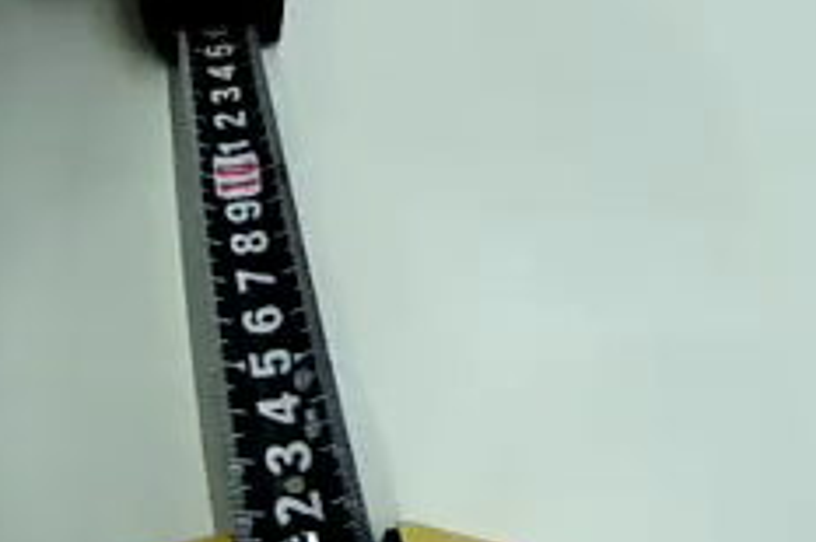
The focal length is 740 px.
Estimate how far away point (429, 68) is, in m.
0.21
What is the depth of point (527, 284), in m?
0.16
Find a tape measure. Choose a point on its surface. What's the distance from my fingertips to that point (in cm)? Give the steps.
Where the fingertips would meet: at (347, 523), depth ≈ 12.5 cm
Tape measure: at (278, 428), depth ≈ 13.0 cm
Ahead = object depth - fingertip depth = 13.0 - 12.5 = 0.5 cm
Right of the fingertips ≈ -1.3 cm
Down from the fingertips ≈ -1.7 cm
Total distance = √(ahead² + right² + down²) = √(0.5² + (-1.3)² + (-1.7)²) = 2.2 cm
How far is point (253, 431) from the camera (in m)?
0.13
